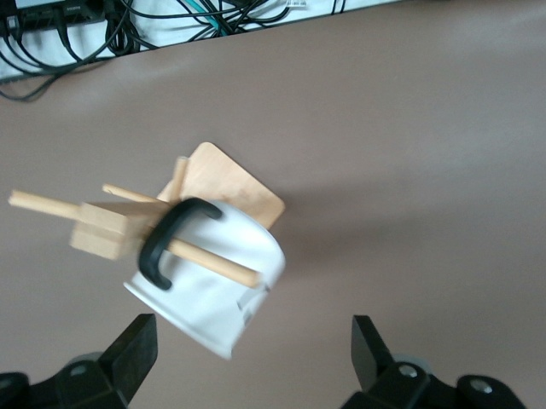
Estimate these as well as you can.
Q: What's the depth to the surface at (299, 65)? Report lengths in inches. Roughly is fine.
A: Approx. 20 inches
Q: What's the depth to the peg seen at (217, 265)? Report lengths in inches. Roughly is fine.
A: Approx. 7 inches
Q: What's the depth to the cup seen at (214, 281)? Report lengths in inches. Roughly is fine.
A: Approx. 9 inches
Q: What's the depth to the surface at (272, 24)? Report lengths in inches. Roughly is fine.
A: Approx. 20 inches
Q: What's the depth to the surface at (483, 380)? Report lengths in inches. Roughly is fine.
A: Approx. 4 inches
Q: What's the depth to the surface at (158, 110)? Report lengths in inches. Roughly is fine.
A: Approx. 20 inches
